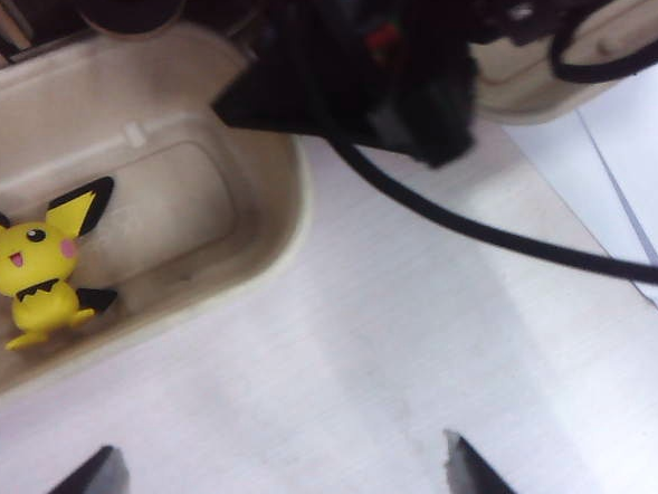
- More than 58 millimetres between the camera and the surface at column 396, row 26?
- yep
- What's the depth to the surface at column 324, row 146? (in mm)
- Somewhere near 249 millimetres.
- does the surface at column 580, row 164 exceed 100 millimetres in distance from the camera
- yep
